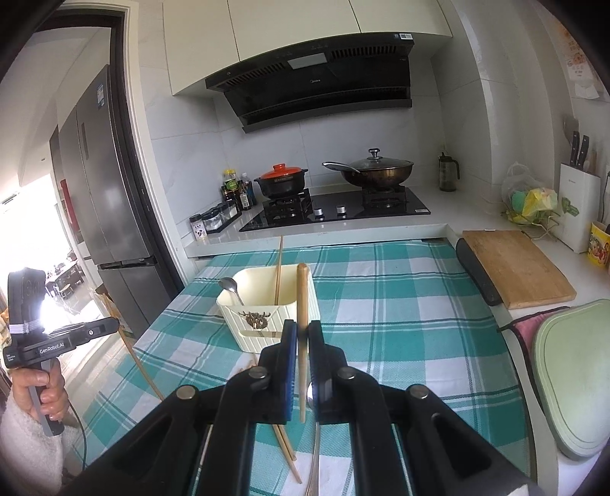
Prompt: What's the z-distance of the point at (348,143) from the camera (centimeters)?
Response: 111 cm.

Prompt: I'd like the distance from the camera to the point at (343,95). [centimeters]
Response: 89 cm.

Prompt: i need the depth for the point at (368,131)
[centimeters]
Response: 105 cm.

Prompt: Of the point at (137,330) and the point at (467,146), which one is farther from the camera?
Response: The point at (137,330).

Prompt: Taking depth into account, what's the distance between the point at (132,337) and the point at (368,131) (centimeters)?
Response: 231 cm.

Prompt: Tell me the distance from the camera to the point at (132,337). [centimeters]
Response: 158 cm.

